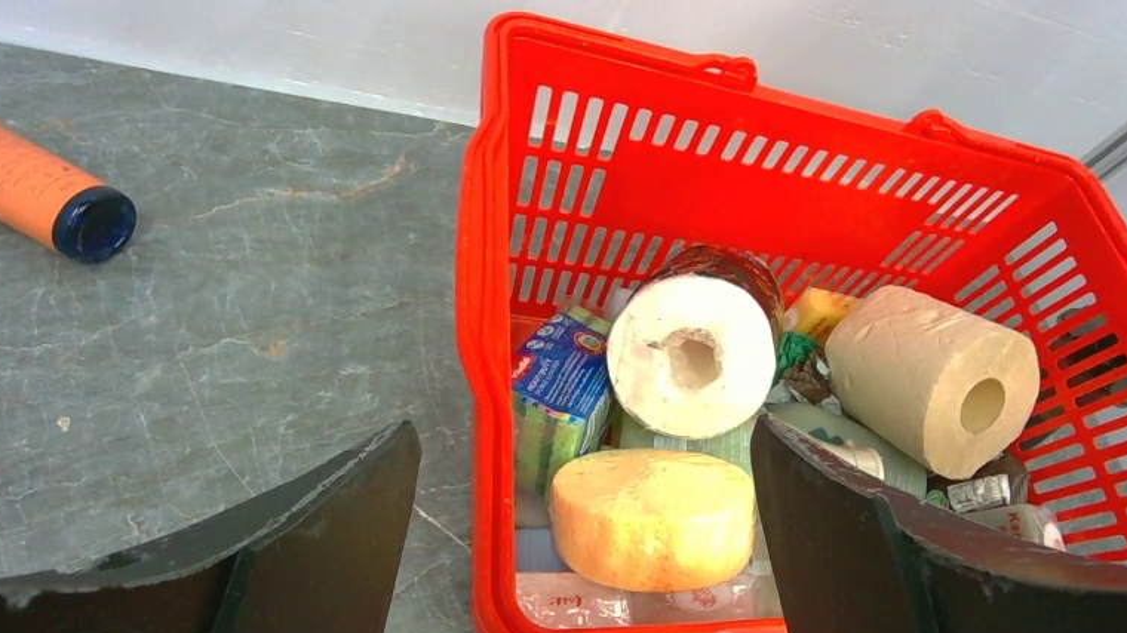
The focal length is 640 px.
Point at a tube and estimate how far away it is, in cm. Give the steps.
Position in the image: (17, 181)
Edges: (10, 226), (51, 153)
Apparent span = sqrt((51 - 10)^2 + (226 - 153)^2) = 84 px
True span ≈ 5.4 cm
Depth = focal length * true span / apparent span = 640 * 5.4 / 84 = 41.1 cm
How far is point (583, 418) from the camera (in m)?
0.37
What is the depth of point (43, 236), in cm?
41.1
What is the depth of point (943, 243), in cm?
51.4
